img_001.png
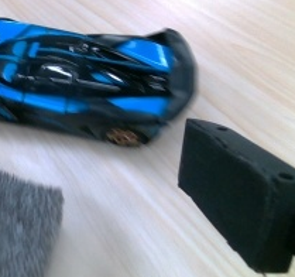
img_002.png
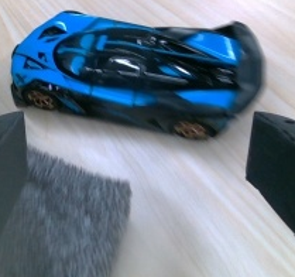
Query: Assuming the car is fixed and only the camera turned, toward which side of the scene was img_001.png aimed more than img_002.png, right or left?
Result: right
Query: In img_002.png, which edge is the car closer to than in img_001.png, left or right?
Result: right
